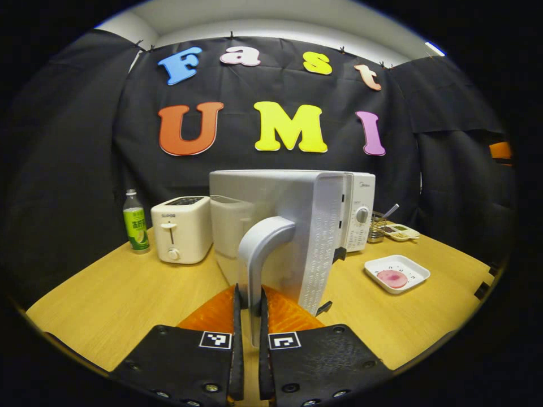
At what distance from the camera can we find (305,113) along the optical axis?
764mm

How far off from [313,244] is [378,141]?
98.3 centimetres

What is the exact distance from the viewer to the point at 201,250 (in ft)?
1.306

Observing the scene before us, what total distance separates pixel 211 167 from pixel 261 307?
70.1cm

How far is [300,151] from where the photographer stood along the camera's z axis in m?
0.780

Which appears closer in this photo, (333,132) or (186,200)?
(186,200)

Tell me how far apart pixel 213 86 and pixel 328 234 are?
909 mm

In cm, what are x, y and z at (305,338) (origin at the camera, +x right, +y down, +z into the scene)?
(1.8, 7.1, 6.1)

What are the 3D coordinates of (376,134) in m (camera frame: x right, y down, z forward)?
(0.579, -0.421, 0.799)

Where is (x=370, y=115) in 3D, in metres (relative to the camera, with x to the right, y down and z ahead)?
(0.566, -0.555, 0.784)

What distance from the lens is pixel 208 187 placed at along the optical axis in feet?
2.344

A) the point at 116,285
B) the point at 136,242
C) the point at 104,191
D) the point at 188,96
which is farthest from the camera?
the point at 188,96

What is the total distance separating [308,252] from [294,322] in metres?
0.051

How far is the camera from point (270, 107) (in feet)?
2.406

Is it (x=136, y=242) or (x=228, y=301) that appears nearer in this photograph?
(x=228, y=301)

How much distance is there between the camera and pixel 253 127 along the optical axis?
731 millimetres

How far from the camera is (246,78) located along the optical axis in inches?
27.08

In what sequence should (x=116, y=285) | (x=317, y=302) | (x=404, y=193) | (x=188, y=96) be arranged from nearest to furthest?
(x=317, y=302) < (x=116, y=285) < (x=188, y=96) < (x=404, y=193)

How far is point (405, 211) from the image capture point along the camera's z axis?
2.997 ft

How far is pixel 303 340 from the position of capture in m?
0.060

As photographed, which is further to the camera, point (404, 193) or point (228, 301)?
point (404, 193)

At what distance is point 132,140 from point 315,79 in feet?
3.253

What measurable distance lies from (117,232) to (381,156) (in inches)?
54.90
